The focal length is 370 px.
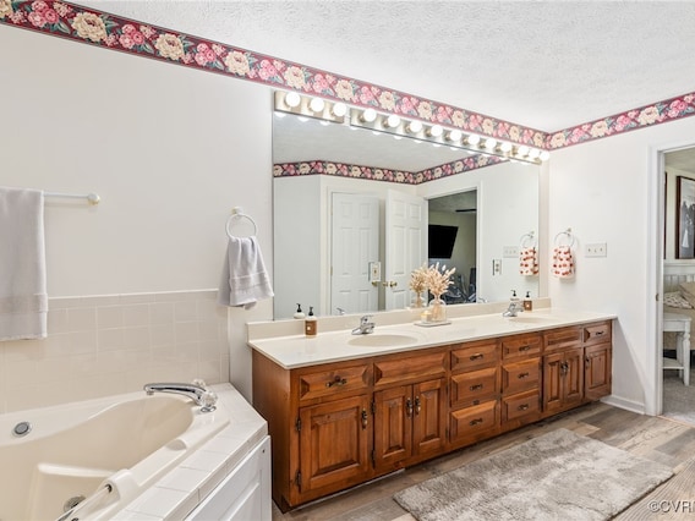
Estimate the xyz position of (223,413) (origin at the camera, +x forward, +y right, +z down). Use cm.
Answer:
(168, -57, 70)

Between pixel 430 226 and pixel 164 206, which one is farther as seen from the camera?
pixel 430 226

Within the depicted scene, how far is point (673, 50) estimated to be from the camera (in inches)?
88.2

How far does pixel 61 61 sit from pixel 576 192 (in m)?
3.88

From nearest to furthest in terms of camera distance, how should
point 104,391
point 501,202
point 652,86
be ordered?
point 104,391 < point 652,86 < point 501,202

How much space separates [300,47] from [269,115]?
1.36ft

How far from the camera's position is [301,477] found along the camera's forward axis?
177 centimetres

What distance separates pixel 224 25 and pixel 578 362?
339 centimetres

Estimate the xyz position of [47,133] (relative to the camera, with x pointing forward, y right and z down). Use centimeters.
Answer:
(171, -141, -60)

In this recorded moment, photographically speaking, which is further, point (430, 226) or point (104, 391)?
point (430, 226)

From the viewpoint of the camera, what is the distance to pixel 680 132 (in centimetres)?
288

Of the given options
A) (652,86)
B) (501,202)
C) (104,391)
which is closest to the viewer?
(104,391)

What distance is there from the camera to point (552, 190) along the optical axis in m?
3.67

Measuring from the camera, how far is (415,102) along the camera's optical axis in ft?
9.30

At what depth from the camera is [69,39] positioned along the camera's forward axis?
69.0 inches

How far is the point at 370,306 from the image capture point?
2.63 meters

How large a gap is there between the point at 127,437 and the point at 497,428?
220 cm

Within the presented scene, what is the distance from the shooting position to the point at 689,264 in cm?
474

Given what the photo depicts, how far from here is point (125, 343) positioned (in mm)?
1868

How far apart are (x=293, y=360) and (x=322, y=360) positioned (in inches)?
5.6

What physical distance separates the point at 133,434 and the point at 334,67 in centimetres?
234

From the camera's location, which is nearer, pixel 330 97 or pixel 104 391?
pixel 104 391

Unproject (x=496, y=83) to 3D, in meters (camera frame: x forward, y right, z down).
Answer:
(2.62, 1.02, -1.22)
